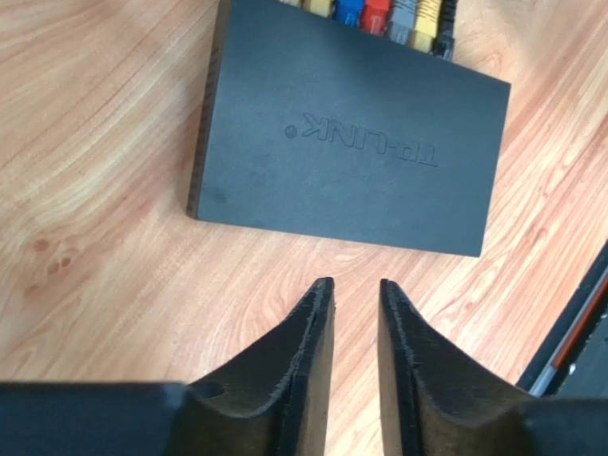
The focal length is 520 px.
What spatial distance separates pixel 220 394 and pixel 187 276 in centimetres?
18.3

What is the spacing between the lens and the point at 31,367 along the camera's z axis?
23.0 cm

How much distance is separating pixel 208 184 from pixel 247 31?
6.7cm

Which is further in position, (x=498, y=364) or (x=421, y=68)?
(x=498, y=364)

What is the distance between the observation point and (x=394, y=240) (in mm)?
262

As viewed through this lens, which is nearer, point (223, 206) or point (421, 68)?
point (223, 206)

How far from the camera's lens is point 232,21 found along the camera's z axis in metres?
0.220

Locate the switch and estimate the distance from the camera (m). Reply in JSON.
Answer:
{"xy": [350, 135], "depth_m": 0.246}

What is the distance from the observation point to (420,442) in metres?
0.049

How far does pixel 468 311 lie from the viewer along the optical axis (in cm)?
31.9

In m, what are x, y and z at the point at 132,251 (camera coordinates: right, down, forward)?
(-0.076, 0.011, 0.240)

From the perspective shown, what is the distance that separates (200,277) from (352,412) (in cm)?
12.0

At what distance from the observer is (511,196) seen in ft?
1.056

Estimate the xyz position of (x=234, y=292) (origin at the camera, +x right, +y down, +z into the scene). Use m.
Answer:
(-0.033, 0.032, 0.259)

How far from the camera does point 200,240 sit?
0.250 metres

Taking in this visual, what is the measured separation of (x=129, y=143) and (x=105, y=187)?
0.022 metres

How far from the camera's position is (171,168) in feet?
0.793

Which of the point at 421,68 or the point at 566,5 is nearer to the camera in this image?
the point at 421,68
